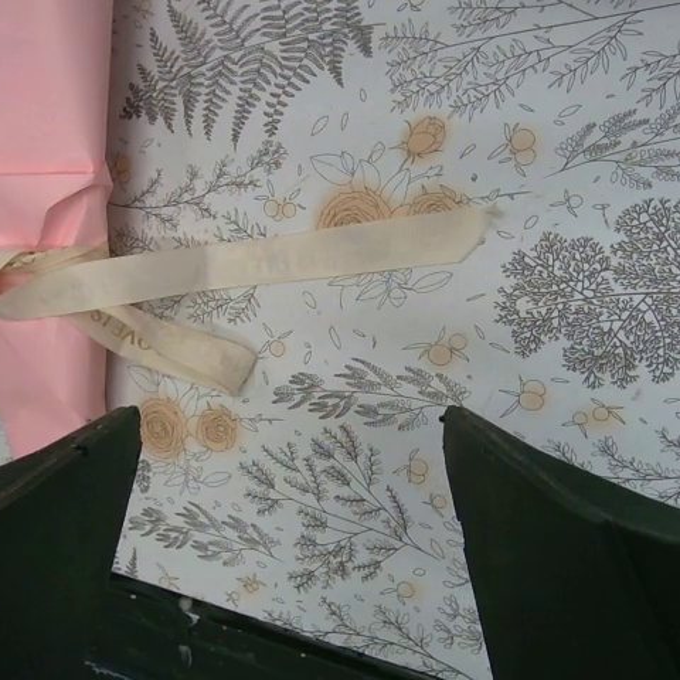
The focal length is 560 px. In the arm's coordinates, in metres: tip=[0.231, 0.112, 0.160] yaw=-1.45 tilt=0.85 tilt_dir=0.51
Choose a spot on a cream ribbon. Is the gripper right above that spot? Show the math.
Cream ribbon: pixel (78, 286)
Where the gripper would land: (408, 357)
Gap right in the image ≈ -0.168 m
Gap up in the image ≈ 0.035 m
Image right, in the arm's axes = (cos(yaw), sin(yaw)) = (cos(-1.45), sin(-1.45)) = (0.121, -0.993)
Image up, in the arm's axes = (-sin(yaw), cos(yaw)) = (0.993, 0.121)
Move = gap right × image right + gap up × image up = -0.168 × (0.121, -0.993) + 0.035 × (0.993, 0.121) = (0.014, 0.171) m
Target = tip + move = (0.231, 0.112) + (0.014, 0.171) = (0.245, 0.283) m
Length of the move = √(0.014² + 0.171²) = 0.172 m
Lined up (within 0.02 m)? 0.172 ≥ 0.02, so no
